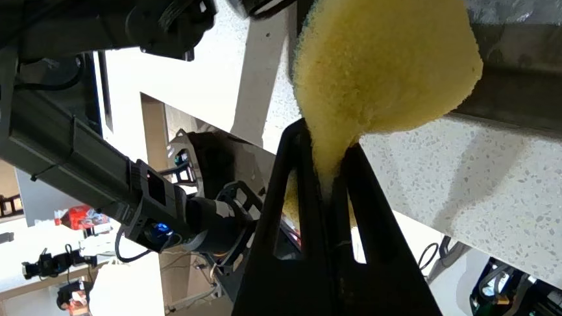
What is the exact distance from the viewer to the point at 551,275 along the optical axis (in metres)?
0.289

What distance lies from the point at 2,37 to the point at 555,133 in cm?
42.1

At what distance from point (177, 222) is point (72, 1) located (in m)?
0.324

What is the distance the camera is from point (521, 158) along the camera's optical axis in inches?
11.43

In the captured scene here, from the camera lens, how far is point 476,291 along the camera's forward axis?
3.554 feet

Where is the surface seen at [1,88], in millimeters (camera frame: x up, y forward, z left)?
(59, 351, 235)

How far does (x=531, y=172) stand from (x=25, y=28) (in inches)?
15.67

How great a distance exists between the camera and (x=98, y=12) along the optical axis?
34.3 cm

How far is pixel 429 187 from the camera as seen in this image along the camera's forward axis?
1.177ft

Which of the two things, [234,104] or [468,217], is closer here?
[468,217]

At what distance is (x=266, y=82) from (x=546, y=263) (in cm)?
36.6

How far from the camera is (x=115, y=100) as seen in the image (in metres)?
1.473

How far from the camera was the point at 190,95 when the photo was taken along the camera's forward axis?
77.2 cm

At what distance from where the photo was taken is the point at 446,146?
0.338 m

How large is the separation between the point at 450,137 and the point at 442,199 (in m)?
0.054

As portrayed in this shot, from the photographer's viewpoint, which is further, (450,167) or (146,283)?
(146,283)

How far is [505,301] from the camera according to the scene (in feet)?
3.349

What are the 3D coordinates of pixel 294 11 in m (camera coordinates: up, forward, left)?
(0.165, 0.472, -0.016)

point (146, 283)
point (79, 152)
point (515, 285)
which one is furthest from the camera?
point (146, 283)

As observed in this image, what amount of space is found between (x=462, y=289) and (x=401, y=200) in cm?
87.4

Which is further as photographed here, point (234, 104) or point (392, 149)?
point (234, 104)

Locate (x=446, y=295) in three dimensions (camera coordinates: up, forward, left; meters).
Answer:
(-0.381, 1.169, -0.458)

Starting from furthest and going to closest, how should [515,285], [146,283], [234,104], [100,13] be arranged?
[146,283], [515,285], [234,104], [100,13]
